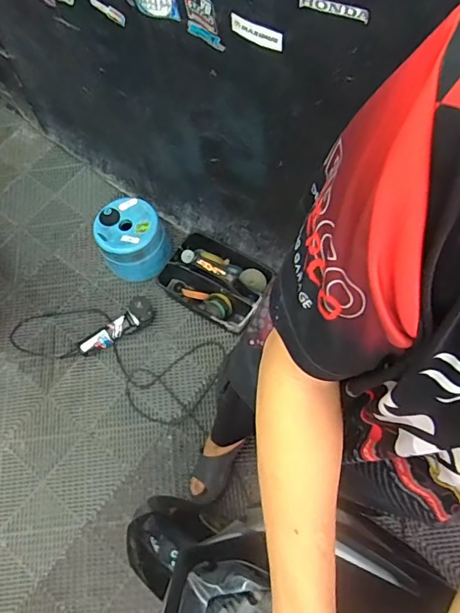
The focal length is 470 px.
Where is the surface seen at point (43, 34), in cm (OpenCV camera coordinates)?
(-52.6, -76.9, 134.1)

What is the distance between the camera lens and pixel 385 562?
2.108ft

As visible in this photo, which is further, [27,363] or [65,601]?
[27,363]

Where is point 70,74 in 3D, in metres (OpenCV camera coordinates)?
(-0.485, -0.704, 1.443)

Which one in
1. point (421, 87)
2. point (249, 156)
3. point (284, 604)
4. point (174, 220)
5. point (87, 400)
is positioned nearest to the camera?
point (421, 87)

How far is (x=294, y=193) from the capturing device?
118.0 centimetres

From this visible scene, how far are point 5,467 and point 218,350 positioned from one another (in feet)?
2.549

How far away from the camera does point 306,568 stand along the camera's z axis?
0.368 meters

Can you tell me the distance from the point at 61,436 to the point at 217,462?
53.6cm

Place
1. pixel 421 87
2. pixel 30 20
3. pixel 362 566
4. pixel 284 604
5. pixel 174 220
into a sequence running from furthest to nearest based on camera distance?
pixel 174 220
pixel 30 20
pixel 362 566
pixel 284 604
pixel 421 87

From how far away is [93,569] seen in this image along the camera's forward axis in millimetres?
1397

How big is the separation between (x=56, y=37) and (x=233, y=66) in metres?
0.692

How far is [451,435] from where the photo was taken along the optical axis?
0.284 meters

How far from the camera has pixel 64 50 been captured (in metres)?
1.334

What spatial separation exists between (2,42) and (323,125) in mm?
1322

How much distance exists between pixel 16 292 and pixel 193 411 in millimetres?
809

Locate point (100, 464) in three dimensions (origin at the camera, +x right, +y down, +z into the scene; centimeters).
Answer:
(-41.2, 50.2, 150.7)

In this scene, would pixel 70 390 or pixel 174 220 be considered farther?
pixel 174 220

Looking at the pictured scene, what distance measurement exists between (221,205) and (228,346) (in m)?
0.483

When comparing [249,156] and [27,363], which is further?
[27,363]

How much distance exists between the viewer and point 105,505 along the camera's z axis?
4.783 ft

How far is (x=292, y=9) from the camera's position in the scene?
2.322ft

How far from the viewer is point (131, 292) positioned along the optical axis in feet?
5.692
